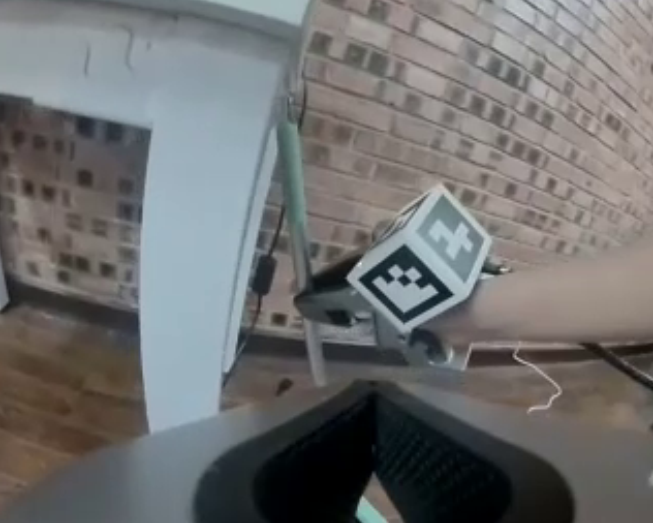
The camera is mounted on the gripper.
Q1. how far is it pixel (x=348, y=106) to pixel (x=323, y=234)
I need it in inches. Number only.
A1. 12.6

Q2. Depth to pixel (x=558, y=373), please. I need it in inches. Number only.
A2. 45.9

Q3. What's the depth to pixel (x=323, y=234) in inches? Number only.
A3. 31.3

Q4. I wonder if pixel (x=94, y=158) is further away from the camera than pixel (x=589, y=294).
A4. yes

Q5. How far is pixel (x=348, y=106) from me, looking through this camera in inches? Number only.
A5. 25.9

